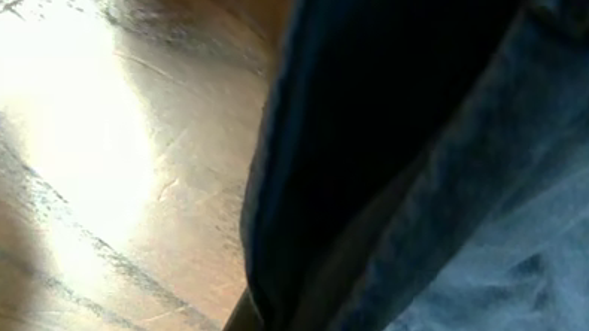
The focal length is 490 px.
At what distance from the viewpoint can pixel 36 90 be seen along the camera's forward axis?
0.094 m

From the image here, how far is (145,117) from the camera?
10.2cm

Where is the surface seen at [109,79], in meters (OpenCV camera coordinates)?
(-0.037, -0.017, 0.096)

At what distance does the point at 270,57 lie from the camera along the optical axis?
10.0cm

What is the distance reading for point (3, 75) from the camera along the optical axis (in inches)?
3.60

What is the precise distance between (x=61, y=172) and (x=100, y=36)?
0.110ft

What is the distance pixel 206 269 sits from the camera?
13.2 centimetres

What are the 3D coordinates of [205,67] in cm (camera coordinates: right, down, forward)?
(-1.8, -2.0, 9.8)

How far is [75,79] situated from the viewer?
0.310ft

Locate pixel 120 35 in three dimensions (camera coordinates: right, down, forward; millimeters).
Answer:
(-33, -25, 91)

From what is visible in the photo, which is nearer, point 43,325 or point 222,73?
point 222,73

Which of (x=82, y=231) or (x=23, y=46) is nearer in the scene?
(x=23, y=46)

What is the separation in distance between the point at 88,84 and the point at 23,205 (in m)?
0.035

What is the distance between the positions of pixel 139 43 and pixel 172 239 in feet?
0.171

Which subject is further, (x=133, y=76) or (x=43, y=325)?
(x=43, y=325)

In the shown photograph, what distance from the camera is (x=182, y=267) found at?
0.426ft

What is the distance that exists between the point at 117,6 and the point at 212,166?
0.041 meters

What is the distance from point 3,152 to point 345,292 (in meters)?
0.076

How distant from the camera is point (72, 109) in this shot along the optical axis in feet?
0.322

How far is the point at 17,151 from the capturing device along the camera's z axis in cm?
10.2

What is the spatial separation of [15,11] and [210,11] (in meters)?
0.035
